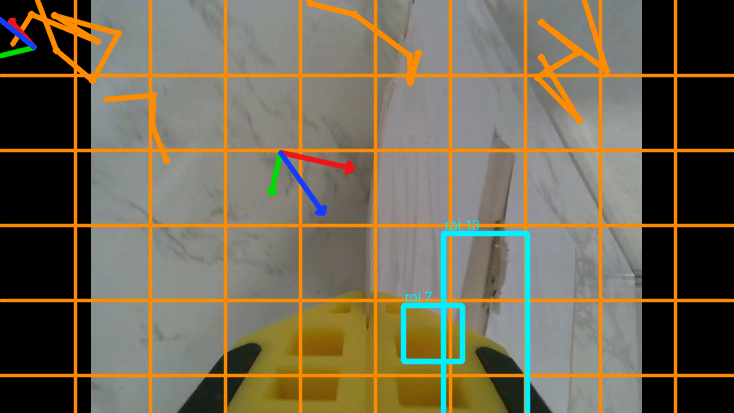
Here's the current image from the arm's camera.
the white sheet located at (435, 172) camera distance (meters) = 0.296
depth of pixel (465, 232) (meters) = 0.314
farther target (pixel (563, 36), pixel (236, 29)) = pixel (563, 36)
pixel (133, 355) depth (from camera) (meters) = 0.138
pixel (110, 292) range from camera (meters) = 0.136
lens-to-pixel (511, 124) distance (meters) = 0.432
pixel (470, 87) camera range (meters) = 0.369
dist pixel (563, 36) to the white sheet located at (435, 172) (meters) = 0.335
